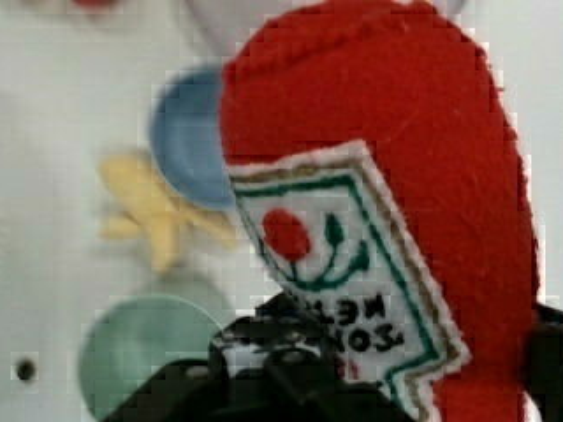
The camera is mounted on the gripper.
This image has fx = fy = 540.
Depth reading at the surface at 124,118? Give it in mm.
Answer:
The estimated depth of the surface at 124,118 from the camera is 474 millimetres.
Is the surface at 542,210 more than 200 millimetres from where the picture was taken? Write 1 for yes and 0 for no.
Answer:
1
Compute the depth of the surface at 222,305 in camera coordinates. Give it in mm.
Answer:
From the viewpoint of this photo, the surface at 222,305 is 464 millimetres away.
Tell me the distance from the camera to the surface at 175,403. Give it in mm.
Answer:
The camera's distance to the surface at 175,403 comes out to 92 millimetres.
Give me the range from the camera to the surface at 120,65. Give it in mm.
Answer:
The surface at 120,65 sits 476 millimetres from the camera.
Determine whether the surface at 39,252 is located at a distance greater than 200 millimetres from the camera. Write 1 for yes and 0 for no.
Answer:
1
depth of the surface at 32,250
Give it in mm.
Answer:
The range from the camera to the surface at 32,250 is 477 millimetres.
